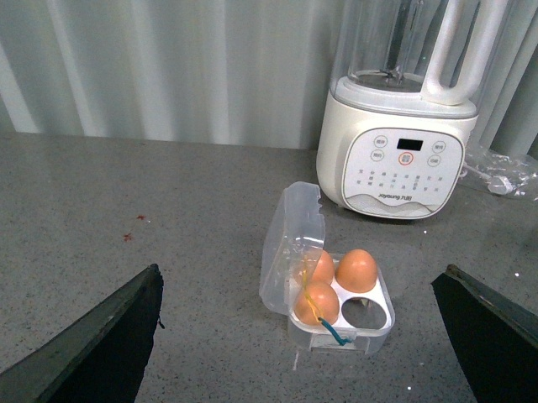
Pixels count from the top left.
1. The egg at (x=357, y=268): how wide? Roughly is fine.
Approximately 0.04 m.
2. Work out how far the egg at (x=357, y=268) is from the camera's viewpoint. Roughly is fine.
Its depth is about 0.34 m.
